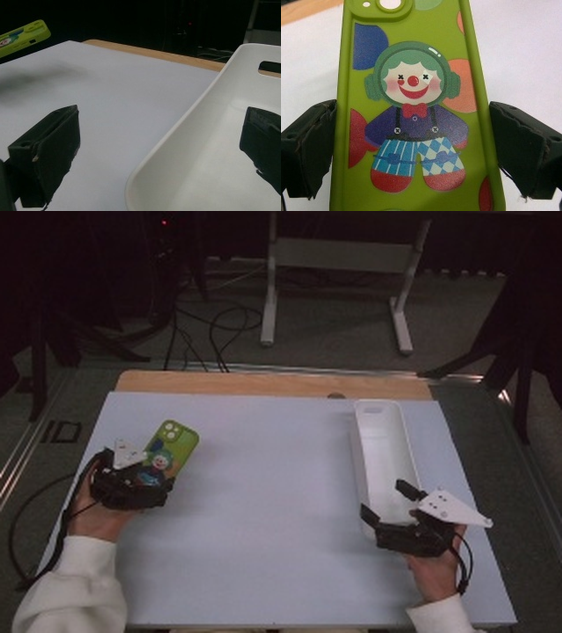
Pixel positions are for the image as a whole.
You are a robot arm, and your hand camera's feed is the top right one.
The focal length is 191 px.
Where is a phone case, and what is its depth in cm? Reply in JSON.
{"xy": [414, 109], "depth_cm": 8.5}
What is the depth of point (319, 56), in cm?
24.9
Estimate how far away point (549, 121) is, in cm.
17.9
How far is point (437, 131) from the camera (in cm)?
8.3
